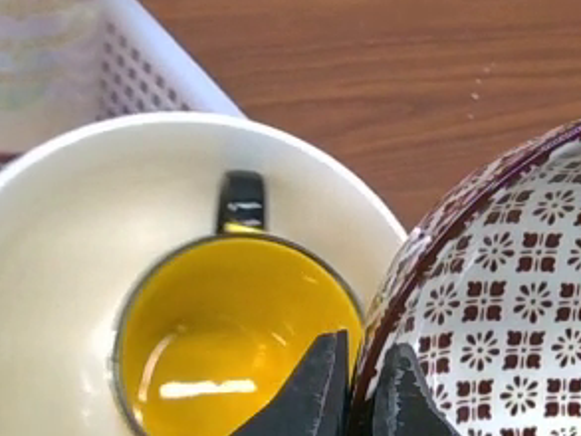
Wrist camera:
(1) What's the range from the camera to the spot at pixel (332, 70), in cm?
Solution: 53.8 centimetres
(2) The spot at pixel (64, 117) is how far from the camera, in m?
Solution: 0.407 metres
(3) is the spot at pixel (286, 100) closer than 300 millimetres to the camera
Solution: no
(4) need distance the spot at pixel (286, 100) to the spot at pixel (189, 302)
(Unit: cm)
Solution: 24.4 centimetres
